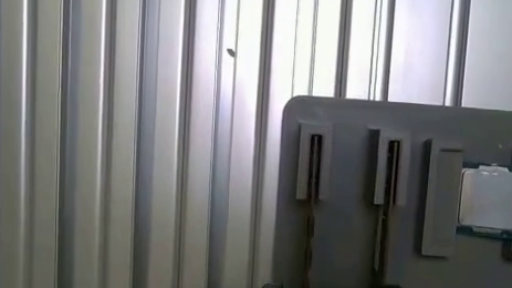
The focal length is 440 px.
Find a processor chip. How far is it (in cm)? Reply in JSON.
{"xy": [494, 192], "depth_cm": 21.6}
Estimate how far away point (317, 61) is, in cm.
22.5
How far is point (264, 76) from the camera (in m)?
0.23
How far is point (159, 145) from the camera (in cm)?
22.7
